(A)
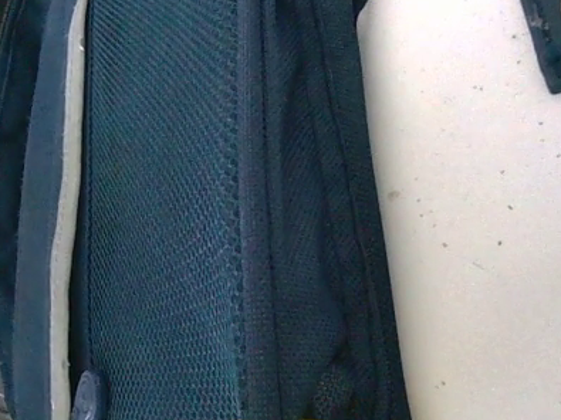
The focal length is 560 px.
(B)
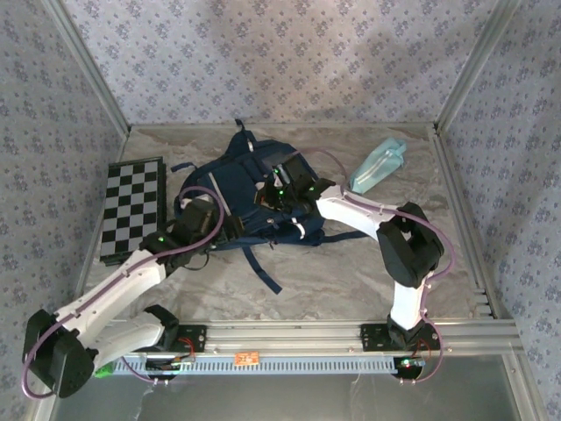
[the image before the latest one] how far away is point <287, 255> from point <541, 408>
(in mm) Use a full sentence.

The distance of point <541, 408> from point <287, 255> is about 40 millimeters.

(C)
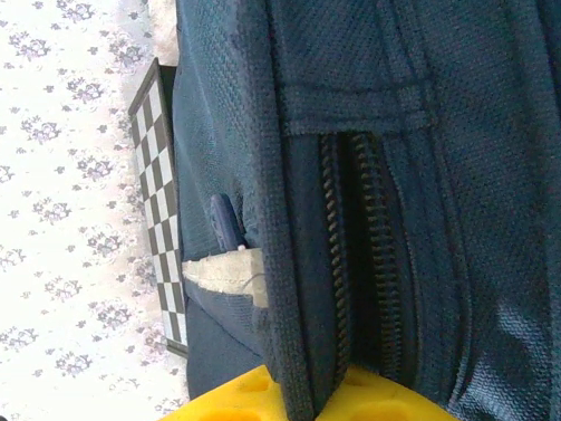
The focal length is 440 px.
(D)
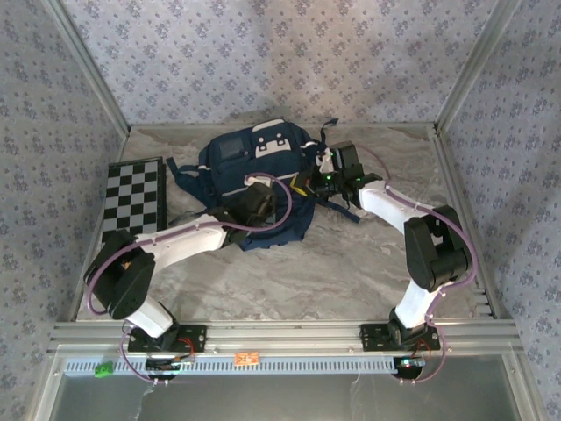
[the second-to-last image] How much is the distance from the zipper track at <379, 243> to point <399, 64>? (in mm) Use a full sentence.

In the real scene, the zipper track at <379, 243> and point <399, 64> are separated by 30 millimeters, point to point.

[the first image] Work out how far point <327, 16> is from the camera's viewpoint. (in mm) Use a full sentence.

The camera is separated from point <327, 16> by 98 millimeters.

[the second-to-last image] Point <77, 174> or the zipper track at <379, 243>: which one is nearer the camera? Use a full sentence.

Of the two, point <77, 174> and the zipper track at <379, 243>, the one nearest the camera is the zipper track at <379, 243>.

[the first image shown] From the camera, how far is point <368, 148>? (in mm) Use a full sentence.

The distance from the camera to point <368, 148> comes out to 97 millimeters.

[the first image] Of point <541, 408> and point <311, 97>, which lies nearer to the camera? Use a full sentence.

Of point <541, 408> and point <311, 97>, the lower depth value goes to point <541, 408>.

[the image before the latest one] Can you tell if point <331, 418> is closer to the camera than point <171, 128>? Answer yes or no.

yes

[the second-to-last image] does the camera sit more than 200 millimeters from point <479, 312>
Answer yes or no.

no

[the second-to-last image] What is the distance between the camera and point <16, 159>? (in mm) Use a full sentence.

Seen from the camera, point <16, 159> lies at a depth of 623 millimeters.

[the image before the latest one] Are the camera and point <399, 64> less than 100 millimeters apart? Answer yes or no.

yes

